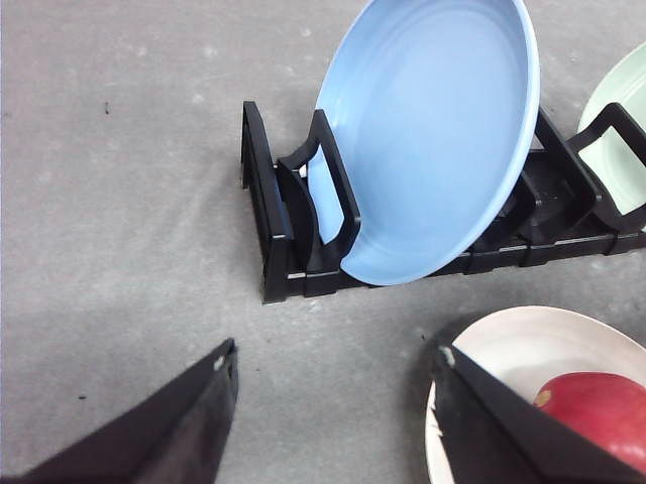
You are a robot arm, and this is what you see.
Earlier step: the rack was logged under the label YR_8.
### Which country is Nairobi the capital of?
Kenya

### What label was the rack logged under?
YR_8

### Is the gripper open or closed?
The gripper is open, with a wide gap between its fingers.

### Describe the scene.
A black rack holding a light blue plate and a pale green plate stands on a grey surface. At the lower right, a round red fruit-like object sits on a whitish dish. Two dark gripper fingers reach in from the bottom edge.

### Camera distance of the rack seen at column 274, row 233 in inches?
About 10.7 in from the camera.

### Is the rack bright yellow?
No, the rack is black.

